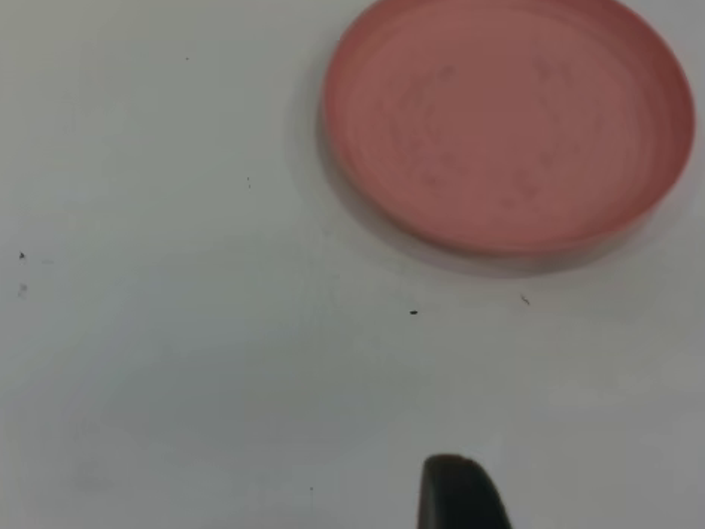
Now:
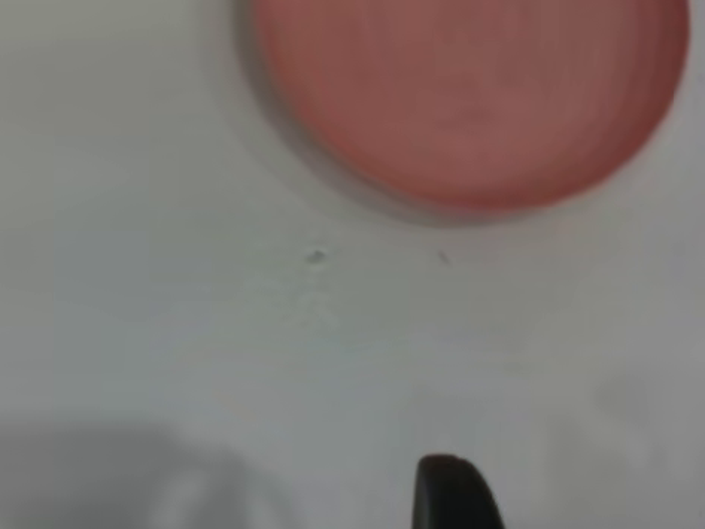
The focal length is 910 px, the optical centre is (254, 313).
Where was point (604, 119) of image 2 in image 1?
[645, 171]
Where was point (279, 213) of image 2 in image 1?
[378, 280]
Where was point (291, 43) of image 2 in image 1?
[369, 158]
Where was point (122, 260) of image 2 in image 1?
[255, 330]
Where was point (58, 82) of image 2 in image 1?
[193, 212]
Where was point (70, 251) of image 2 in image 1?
[213, 328]
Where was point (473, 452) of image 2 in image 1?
[589, 452]
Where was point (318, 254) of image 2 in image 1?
[416, 306]
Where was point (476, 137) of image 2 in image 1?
[536, 201]
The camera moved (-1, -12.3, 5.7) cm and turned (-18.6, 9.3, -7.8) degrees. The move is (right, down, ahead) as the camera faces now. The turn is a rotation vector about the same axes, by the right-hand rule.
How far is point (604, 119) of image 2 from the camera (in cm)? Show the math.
Same point in image 1: (645, 171)
Lens distortion: small
Without the rotation = (645, 171) rotated by (18.6, -9.3, 7.8) degrees = (545, -91)
Parallax in y = -91 - 119 = -210 px
Pixels from centre = -91 - 313 = -404 px
Depth = (focal length · move down - pixels from centre · move ahead) / parallax = (910 · (-12.3) - (-404) · 5.7) / (-210) = (-11193 - (-2302.8)) / (-210) = -8890.2 / (-210) = 42.3 cm
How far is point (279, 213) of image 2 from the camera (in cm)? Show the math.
Same point in image 1: (378, 280)
Lens distortion: small
Without the rotation = (378, 280) rotated by (18.6, -9.3, 7.8) degrees = (256, -20)
Parallax in y = -20 - 213 = -233 px
Pixels from centre = -20 - 313 = -333 px
Depth = (focal length · move down - pixels from centre · move ahead) / parallax = (910 · (-12.3) - (-333) · 5.7) / (-233) = (-11193 - (-1898.1)) / (-233) = -9294.9 / (-233) = 39.9 cm
